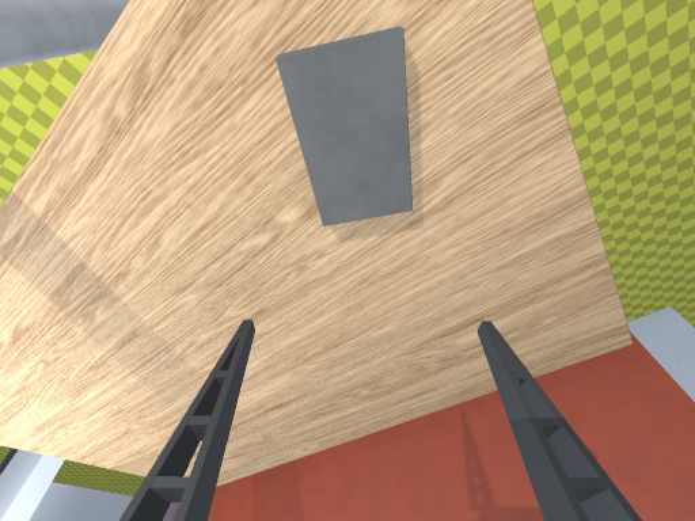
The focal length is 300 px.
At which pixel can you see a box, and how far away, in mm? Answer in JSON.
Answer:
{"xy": [353, 124], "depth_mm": 297}

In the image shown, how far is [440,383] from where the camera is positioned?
0.683m

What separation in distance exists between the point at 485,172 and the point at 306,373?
504 mm

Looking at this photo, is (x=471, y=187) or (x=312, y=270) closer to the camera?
(x=471, y=187)

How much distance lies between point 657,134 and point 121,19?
4.795 feet

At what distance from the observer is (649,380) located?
1.848 feet

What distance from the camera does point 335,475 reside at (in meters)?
0.845

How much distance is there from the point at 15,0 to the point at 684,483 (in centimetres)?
116.3

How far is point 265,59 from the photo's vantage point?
28.0cm

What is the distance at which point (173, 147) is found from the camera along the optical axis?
32.8 cm

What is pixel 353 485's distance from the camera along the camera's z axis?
2.618 feet

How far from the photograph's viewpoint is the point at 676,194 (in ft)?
3.837

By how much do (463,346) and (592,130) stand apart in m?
0.925

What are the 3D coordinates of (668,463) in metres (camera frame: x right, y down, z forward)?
(0.520, 0.329, 0.492)

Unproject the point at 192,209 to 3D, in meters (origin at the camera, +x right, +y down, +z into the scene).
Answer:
(-0.193, -0.063, 0.377)

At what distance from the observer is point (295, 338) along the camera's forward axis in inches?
21.87

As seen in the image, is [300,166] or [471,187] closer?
[300,166]

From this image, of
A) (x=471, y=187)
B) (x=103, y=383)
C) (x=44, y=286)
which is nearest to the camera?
(x=471, y=187)
